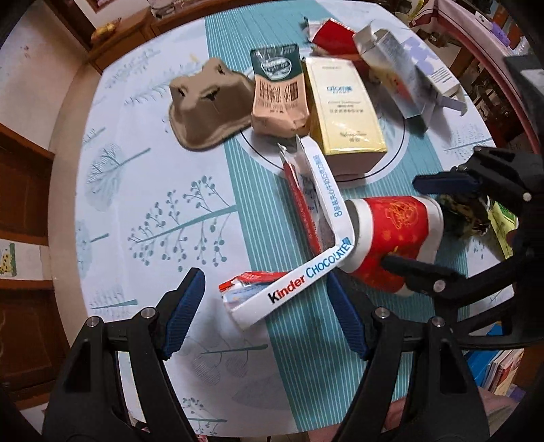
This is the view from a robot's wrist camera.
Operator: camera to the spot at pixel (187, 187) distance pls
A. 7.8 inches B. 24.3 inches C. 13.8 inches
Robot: A
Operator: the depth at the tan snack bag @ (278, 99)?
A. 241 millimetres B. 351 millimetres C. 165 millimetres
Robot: C
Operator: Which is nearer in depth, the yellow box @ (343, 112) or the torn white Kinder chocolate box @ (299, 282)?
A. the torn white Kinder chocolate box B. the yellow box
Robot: A
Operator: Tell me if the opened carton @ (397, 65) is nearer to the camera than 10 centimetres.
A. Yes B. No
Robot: B
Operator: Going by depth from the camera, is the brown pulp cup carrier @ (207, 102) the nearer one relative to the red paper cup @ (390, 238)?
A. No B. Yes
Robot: A
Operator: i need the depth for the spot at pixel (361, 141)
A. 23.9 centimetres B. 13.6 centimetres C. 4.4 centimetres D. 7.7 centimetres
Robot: B
